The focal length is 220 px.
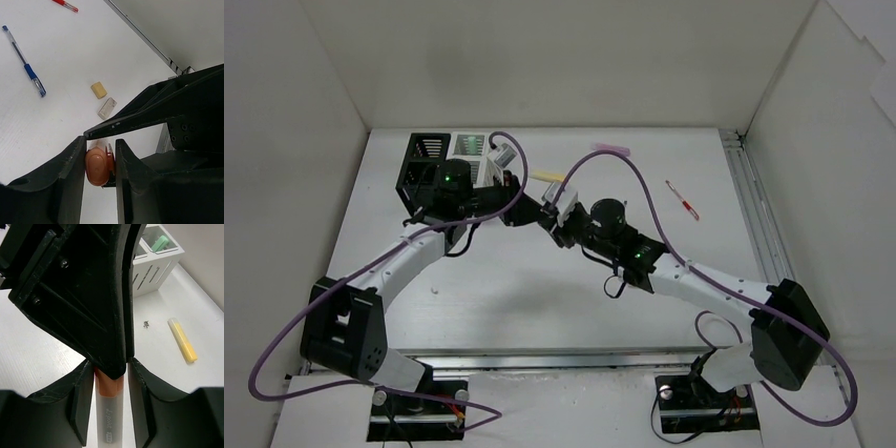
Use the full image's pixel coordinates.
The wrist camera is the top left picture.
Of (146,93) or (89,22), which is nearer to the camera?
(146,93)

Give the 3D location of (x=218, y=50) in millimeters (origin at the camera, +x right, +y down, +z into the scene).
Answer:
(366, -209, 741)

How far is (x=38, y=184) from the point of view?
6.9 cm

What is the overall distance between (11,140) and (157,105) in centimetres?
26.6

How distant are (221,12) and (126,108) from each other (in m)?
0.656

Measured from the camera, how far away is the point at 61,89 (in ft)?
1.354

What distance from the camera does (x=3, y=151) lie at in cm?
31.0

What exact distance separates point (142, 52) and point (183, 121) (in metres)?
0.496

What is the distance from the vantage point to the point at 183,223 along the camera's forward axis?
0.030 meters

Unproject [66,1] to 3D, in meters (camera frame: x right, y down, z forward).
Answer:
(-0.111, -0.268, 0.522)

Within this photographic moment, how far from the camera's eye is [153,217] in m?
0.041

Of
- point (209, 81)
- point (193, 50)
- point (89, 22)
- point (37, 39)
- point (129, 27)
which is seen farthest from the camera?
point (193, 50)

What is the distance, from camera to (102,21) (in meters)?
0.575

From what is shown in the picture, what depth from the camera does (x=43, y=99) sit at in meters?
0.381

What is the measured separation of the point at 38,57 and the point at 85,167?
33.6 cm

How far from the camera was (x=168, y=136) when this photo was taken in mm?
540

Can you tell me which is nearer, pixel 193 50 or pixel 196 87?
pixel 196 87
